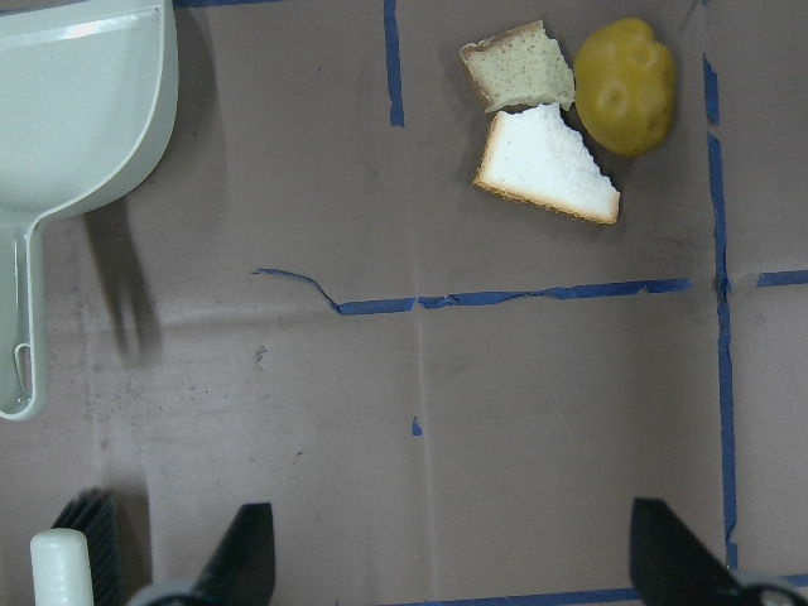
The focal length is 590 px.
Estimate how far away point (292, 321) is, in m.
0.448
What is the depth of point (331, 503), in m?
0.455
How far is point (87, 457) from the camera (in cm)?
45.4
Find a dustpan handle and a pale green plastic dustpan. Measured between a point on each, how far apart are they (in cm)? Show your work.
Dustpan handle: pixel (23, 359), depth ≈ 37.8 cm
Pale green plastic dustpan: pixel (89, 68), depth ≈ 43.6 cm
Difference in the image plane ≈ 21.1 cm
Depth difference = 43.6 − 37.8 = 5.8 cm
Distance = √(difference in the image plane² + depth difference²) = √(21.1² + 5.8²) = 21.9 cm
